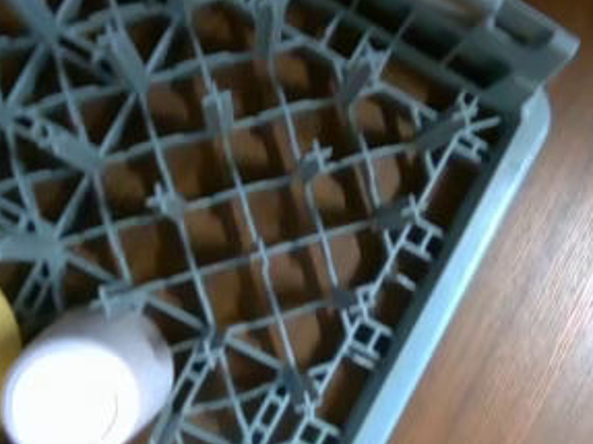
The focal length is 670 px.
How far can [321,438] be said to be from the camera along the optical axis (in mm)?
387

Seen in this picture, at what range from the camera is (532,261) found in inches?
16.54

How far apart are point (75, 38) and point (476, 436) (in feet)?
1.10

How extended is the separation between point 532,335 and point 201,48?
10.57 inches

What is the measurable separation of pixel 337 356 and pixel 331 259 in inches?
2.28

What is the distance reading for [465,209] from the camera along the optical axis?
396 mm

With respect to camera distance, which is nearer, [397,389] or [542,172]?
[397,389]

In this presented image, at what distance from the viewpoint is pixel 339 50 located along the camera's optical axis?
40.4 cm

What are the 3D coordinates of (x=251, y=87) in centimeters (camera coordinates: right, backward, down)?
(-2.6, -40.1, -7.8)

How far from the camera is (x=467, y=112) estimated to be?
14.32 inches

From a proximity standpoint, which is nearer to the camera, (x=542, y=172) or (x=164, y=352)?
(x=164, y=352)

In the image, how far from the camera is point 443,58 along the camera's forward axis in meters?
0.40

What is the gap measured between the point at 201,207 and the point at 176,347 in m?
0.08

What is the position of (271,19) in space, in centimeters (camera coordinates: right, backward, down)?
(-1.2, -37.2, -10.9)

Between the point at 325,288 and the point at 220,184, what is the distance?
0.09 meters

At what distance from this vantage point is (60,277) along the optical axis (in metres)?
0.38

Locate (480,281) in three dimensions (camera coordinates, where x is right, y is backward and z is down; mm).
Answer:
(117, -417, 38)

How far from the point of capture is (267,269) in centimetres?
39.0

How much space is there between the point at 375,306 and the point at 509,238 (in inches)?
3.89

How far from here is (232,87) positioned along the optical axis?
0.40 metres
